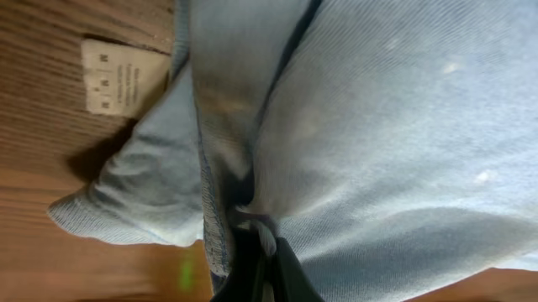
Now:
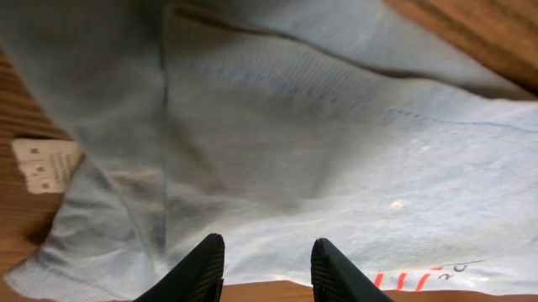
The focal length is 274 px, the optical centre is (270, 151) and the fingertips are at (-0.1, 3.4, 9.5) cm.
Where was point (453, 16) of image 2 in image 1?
out of view
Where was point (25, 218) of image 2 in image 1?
[74, 144]
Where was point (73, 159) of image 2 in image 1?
[144, 76]
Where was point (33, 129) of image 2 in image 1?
[105, 29]
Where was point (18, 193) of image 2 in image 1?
[73, 111]
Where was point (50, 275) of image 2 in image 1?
[102, 216]
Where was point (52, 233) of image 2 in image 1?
[109, 171]
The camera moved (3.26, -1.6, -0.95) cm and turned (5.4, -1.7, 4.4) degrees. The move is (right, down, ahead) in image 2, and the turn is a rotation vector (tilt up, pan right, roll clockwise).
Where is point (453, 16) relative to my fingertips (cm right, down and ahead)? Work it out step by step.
In image 1: out of view, so can't triangulate
Estimated depth ≈ 8.2 cm
Right of the camera ≈ 5.6 cm
Down from the camera ≈ -4.1 cm
Offset = (right, down, depth) - fingertips = (5.6, -4.1, 8.2) - (-0.1, 3.4, 9.5) = (5.7, -7.5, -1.3) cm
Would the fingertips close on that exact spot? no
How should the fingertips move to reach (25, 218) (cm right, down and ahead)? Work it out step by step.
In image 1: (74, 144)
Lens distortion: small
Without the rotation = (74, 144) rotated by (-5.4, 1.7, -4.4) degrees = (86, 184)
Disparity in x = 86 - 25 = 61 px
Pixels from centre = 86 - 270 = -184 px
Depth = (focal length · move right - pixels from centre · move ahead) / disparity = (274 · 3.26 - (-184) · (-0.95)) / 61 = (893.24 - 174.8) / 61 = 718.44 / 61 = 11.8 cm
Right of the camera = (x - centre x) · depth / focal length = (25 - 270) · 11.8 / 274 = -10.6 cm
Down from the camera = (y - centre y) · depth / focal length = (218 - 151) · 11.8 / 274 = 2.9 cm
Offset = (right, down, depth) - fingertips = (-10.6, 2.9, 11.8) - (-0.1, 3.4, 9.5) = (-10.5, -0.5, 2.3) cm
Would the fingertips close on that exact spot? no
